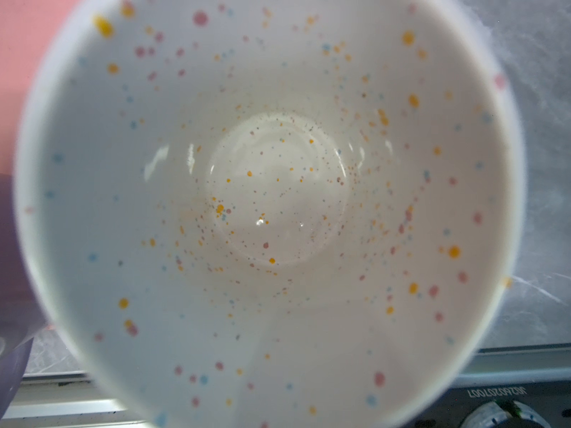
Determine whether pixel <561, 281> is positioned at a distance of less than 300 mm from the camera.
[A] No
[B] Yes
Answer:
B
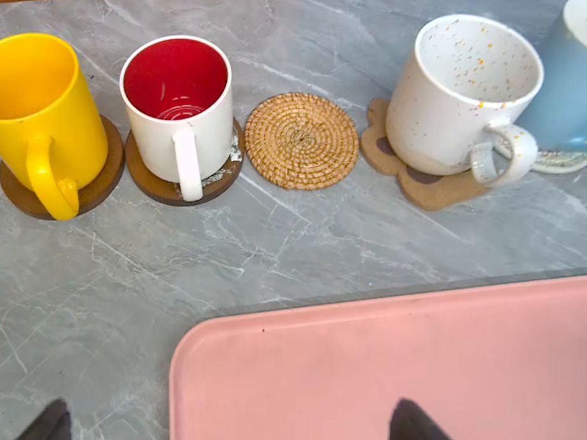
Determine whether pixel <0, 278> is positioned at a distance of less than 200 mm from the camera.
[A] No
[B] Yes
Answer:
A
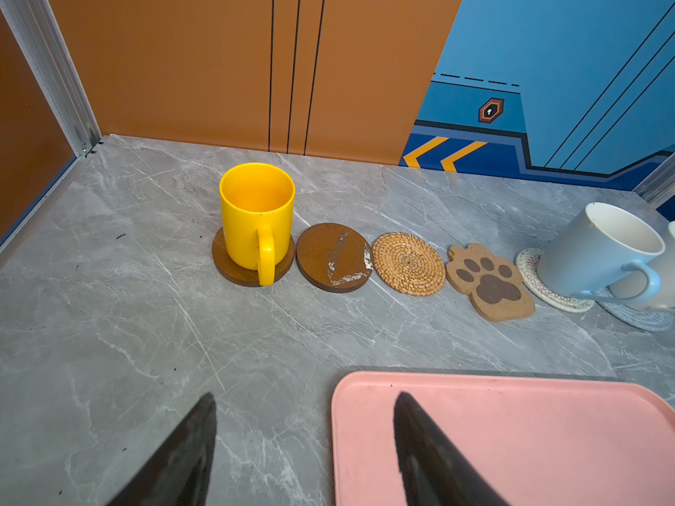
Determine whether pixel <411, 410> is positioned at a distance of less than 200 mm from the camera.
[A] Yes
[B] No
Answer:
A
